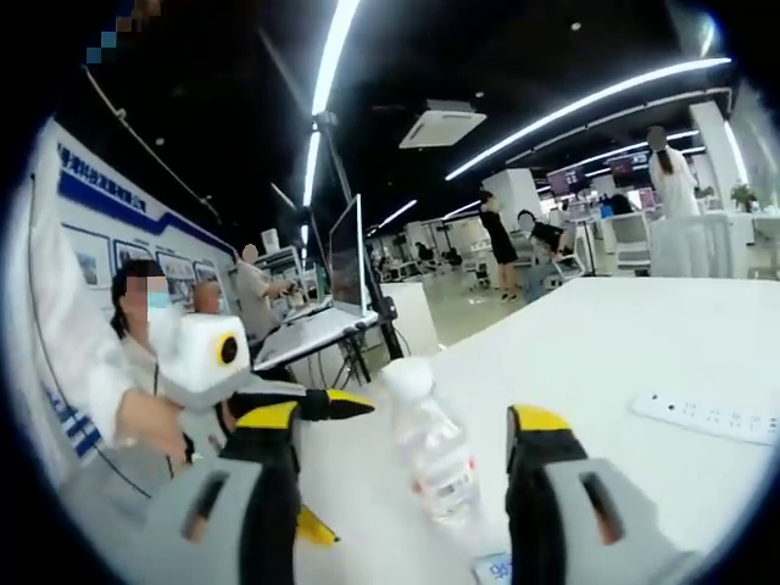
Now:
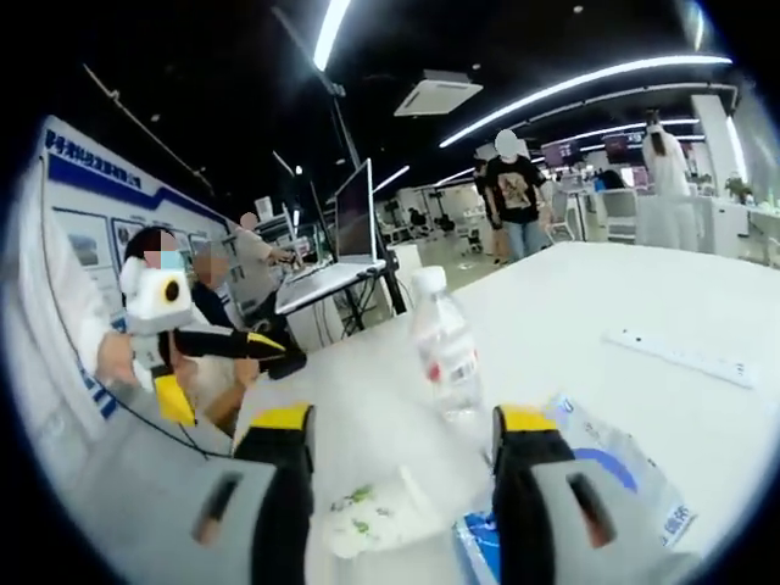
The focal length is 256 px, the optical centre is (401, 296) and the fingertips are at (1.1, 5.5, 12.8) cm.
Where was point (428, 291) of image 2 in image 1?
[408, 396]
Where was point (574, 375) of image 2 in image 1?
[598, 447]
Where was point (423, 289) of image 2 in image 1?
[402, 393]
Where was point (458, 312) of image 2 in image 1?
[446, 416]
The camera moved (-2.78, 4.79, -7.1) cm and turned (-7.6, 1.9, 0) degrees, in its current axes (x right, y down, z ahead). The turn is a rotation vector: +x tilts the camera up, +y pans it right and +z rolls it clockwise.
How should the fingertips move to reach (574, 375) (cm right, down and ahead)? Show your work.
Same point in image 1: (598, 447)
Lens distortion: too large to triangulate
Depth ≈ 26.1 cm
Right of the camera ≈ 22.1 cm
Down from the camera ≈ 10.2 cm
From the fingertips = (right, down, depth) − fingertips = (22.1, 10.2, 26.1) − (1.1, 5.5, 12.8) = (21.0, 4.7, 13.3) cm
Between the fingers? no
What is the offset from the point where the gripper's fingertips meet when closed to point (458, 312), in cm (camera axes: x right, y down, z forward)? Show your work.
Same point in image 1: (446, 416)
Lens distortion: too large to triangulate
Depth ≈ 23.9 cm
Right of the camera ≈ 5.5 cm
Down from the camera ≈ 1.5 cm
From the fingertips = (right, down, depth) − fingertips = (5.5, 1.5, 23.9) − (1.1, 5.5, 12.8) = (4.4, -4.0, 11.1) cm
Between the fingers? no
